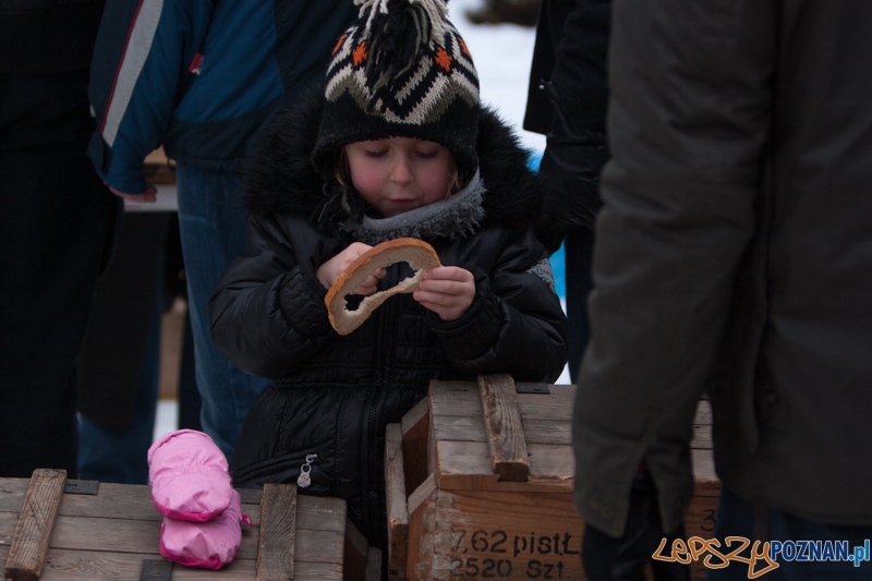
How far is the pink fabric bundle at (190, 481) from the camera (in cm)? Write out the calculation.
Edge pixels: (190, 429), (190, 521)
Real span ≈ 9.8 cm
Apparent span = 521 - 429 = 92 px
Focal length ≈ 2480 px
Distance from the camera = focal length * real span / apparent span = 2480 * 9.8 / 92 = 264.2 cm
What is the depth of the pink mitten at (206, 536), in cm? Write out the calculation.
Edge pixels: (160, 554), (250, 520)
Real span ≈ 10.2 cm
Apparent span = sqrt((250 - 160)^2 + (554 - 520)^2) = 96 px
Distance from the camera = focal length * real span / apparent span = 2480 * 10.2 / 96 = 263.5 cm
